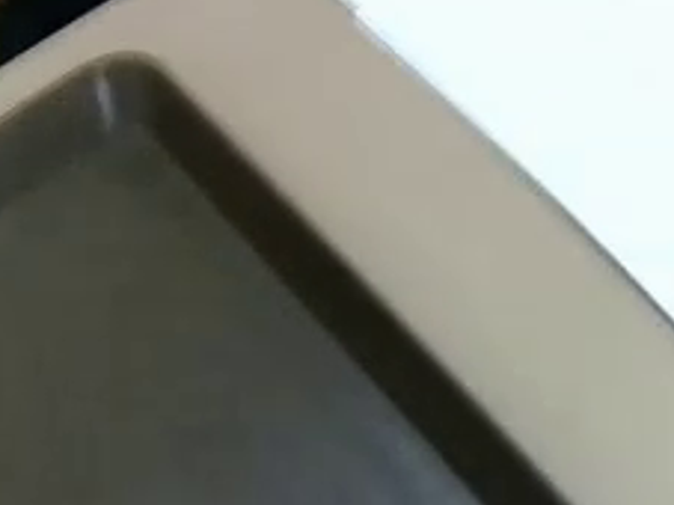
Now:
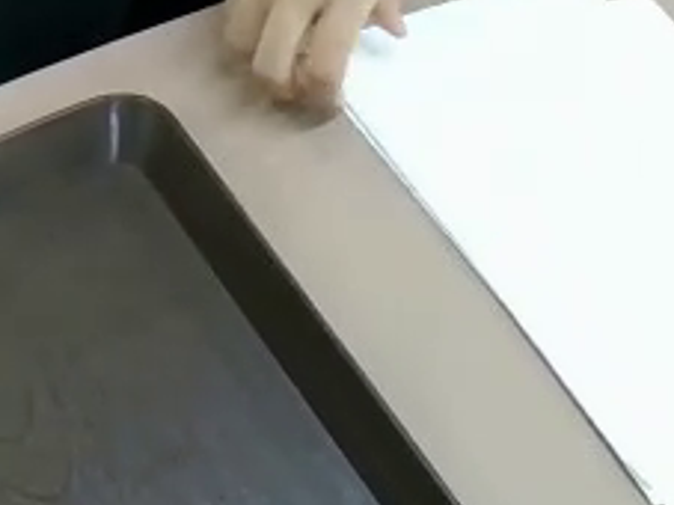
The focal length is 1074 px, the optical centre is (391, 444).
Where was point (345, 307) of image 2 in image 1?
[386, 239]
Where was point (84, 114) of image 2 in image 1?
[71, 85]
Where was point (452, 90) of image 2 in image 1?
out of view
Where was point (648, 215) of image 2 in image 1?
out of view
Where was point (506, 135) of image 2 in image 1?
[552, 20]
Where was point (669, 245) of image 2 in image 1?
out of view
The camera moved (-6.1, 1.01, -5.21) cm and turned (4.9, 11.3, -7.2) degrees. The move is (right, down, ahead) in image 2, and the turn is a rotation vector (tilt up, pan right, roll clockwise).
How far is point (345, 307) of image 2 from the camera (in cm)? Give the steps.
In image 1: (386, 239)
Lens distortion: small
With the camera's turn undone = (386, 239) rotated by (-4.9, -11.3, 7.2) degrees = (193, 318)
Disparity in x = 193 − 345 = -152 px
Pixels from centre = 193 − 391 = -198 px
Depth = (focal length × move right − pixels from centre × move ahead) ÷ disparity = (1074 × (-6.1) − (-198) × (-5.21)) ÷ (-152) = (-6551.4 − 1031.58) ÷ (-152) = -7582.98 ÷ (-152) = 49.9 cm
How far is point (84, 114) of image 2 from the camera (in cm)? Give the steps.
In image 1: (71, 85)
Lens distortion: too large to triangulate
Depth by eye ≈ 47.0 cm
